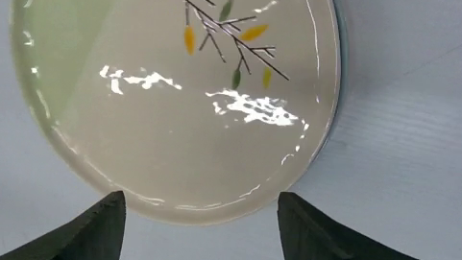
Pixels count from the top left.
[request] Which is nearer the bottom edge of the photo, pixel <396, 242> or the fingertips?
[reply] Pixel <396, 242> is nearer the bottom of the photo than the fingertips.
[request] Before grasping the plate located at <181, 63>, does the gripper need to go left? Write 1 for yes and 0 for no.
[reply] 1
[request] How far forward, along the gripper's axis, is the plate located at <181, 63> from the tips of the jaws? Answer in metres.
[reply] Roughly 0.110 meters ahead of the tips.
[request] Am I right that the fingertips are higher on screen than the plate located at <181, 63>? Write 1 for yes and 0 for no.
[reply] 0.
